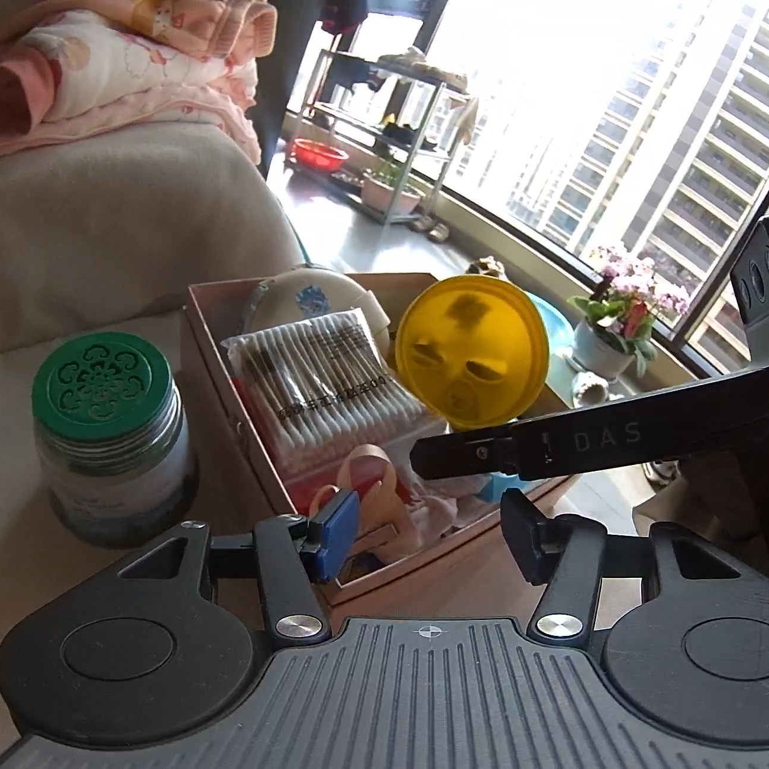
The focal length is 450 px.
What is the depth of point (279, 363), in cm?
20.5
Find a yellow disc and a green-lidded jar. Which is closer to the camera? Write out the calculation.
Yellow disc: at (472, 349), depth ≈ 28.6 cm
Green-lidded jar: at (108, 426), depth ≈ 13.2 cm
Depths: 13.2 < 28.6
Closer: green-lidded jar
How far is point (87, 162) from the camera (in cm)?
18.1
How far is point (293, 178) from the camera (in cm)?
218.1
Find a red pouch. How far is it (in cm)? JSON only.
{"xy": [368, 474], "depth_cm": 18.0}
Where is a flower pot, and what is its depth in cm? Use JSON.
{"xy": [617, 338], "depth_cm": 152.7}
